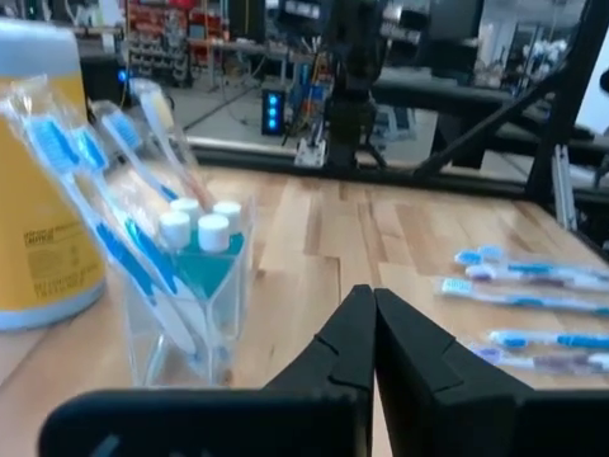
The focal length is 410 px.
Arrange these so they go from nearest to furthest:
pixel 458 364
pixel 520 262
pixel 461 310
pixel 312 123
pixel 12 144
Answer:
pixel 458 364 < pixel 12 144 < pixel 461 310 < pixel 520 262 < pixel 312 123

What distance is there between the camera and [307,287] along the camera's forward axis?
1.330 feet

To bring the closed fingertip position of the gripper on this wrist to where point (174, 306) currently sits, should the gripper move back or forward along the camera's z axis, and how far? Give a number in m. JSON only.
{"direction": "forward", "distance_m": 0.157}

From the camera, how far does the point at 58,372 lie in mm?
289

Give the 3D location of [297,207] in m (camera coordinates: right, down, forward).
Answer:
(-0.009, -0.030, 0.587)

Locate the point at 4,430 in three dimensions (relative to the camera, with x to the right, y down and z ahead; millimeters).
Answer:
(-170, 115, 244)

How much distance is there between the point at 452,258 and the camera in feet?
1.590

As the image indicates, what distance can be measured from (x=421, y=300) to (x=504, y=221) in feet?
0.960

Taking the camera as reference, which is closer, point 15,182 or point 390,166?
point 15,182

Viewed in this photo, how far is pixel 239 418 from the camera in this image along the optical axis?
0.117 feet

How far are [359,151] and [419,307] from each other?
15.06 inches

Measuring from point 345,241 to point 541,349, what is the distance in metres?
0.243

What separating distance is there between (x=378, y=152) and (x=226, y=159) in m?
0.259

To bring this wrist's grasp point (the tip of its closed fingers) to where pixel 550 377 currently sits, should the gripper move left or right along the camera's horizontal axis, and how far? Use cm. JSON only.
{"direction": "right", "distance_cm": 17.6}

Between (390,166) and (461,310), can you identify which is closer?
(461,310)

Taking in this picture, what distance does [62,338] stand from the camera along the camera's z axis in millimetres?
320

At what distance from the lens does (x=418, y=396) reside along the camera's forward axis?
2.56 inches

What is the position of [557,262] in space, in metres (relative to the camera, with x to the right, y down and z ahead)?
(0.324, 0.043, 0.500)

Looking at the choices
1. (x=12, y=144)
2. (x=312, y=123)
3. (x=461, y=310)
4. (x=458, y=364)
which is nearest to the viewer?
(x=458, y=364)

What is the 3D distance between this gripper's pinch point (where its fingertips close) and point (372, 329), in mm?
30

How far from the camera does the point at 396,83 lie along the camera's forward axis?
3.214ft

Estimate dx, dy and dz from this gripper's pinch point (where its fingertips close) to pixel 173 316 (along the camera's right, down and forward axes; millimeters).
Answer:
(-102, 36, 160)

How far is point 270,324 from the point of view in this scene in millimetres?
346

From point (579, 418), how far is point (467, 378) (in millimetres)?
26

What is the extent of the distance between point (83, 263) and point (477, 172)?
2.194 ft

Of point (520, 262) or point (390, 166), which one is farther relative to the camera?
point (390, 166)

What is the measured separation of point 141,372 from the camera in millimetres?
281
